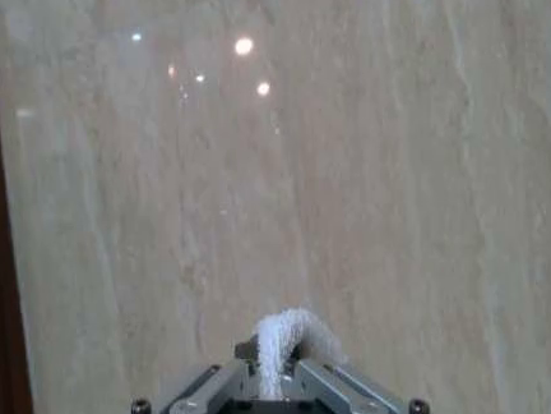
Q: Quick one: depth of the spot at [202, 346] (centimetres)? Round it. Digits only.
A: 32
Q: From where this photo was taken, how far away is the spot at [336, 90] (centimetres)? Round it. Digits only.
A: 32
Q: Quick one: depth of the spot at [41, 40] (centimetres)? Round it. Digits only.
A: 34
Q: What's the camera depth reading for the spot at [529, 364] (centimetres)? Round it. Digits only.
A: 30
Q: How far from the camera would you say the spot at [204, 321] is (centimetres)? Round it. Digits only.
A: 32
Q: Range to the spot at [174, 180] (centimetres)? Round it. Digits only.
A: 33
